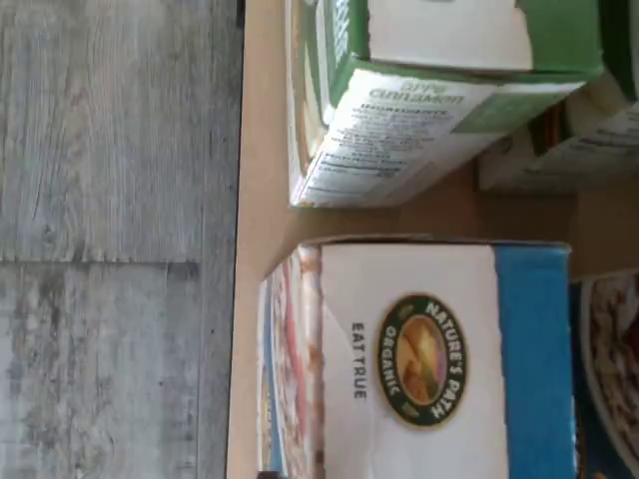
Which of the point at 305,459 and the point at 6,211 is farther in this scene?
the point at 6,211

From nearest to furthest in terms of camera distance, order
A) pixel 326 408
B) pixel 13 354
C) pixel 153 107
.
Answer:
pixel 326 408 < pixel 13 354 < pixel 153 107

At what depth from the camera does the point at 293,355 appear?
0.179 meters

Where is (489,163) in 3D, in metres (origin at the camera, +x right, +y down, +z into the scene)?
(0.089, -0.048, 0.331)

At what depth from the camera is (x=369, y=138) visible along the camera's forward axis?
0.199 m

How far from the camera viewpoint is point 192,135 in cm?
42.3

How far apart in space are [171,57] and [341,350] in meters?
0.353

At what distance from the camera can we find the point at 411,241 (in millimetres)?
143

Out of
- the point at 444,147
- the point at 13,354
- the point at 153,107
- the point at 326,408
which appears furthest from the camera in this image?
the point at 153,107

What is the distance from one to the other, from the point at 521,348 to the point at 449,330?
0.70 inches

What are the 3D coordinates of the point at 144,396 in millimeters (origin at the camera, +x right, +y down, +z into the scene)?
(-121, 96, 399)

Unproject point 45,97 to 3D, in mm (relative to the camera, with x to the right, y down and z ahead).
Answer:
(-194, -105, 416)

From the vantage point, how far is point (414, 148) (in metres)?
0.209

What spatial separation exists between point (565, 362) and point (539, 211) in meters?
0.231

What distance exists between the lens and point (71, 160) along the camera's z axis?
0.412m

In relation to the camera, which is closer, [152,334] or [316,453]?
[316,453]

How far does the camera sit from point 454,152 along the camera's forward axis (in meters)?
0.220

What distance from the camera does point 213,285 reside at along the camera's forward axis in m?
0.411

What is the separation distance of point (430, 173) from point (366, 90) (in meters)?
0.102

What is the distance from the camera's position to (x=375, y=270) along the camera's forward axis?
0.138m

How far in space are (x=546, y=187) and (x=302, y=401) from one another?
23.5 centimetres

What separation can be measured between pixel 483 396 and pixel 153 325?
309 millimetres

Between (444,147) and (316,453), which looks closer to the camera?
(316,453)
